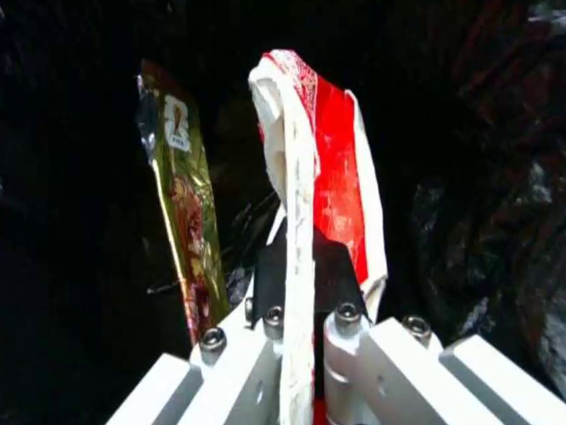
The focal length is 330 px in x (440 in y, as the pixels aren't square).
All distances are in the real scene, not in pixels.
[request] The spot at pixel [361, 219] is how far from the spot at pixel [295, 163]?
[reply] about 2.1 inches
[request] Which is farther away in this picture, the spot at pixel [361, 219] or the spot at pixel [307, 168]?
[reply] the spot at pixel [361, 219]
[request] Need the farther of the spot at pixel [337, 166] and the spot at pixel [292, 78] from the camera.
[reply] the spot at pixel [337, 166]
